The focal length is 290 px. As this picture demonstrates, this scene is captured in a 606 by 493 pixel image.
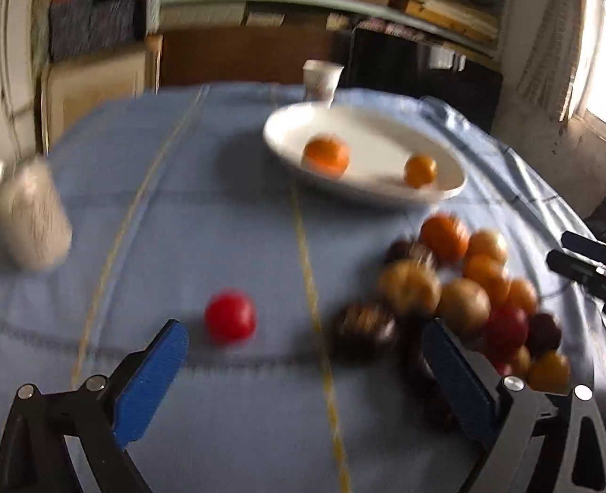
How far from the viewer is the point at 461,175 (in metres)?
0.30

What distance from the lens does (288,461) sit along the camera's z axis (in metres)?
0.12

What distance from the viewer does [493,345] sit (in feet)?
0.48

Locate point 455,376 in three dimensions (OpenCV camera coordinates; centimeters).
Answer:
(4.9, 4.2, 7.8)

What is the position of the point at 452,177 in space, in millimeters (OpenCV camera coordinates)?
(185, -85, 317)

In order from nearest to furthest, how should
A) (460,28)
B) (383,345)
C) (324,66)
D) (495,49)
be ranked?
(383,345) → (324,66) → (460,28) → (495,49)

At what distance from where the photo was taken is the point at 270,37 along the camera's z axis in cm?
103.0

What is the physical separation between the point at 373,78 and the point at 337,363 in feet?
4.38

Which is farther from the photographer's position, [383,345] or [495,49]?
[495,49]

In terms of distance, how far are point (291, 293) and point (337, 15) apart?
1.45 metres

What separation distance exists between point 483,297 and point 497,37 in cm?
187.6

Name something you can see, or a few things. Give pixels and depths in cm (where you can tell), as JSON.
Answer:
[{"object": "white plate", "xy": [370, 135], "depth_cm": 40.7}, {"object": "small red fruit", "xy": [230, 315], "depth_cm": 15.0}, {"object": "paper cup", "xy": [321, 80], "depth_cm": 45.7}, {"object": "white jar", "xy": [30, 215]}]

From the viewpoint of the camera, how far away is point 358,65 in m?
1.10

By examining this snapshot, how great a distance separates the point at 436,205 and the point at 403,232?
79mm

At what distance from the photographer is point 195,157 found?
315mm

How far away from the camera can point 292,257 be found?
0.22 metres

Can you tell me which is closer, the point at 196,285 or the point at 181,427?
the point at 181,427

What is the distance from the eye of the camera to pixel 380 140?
40.3cm
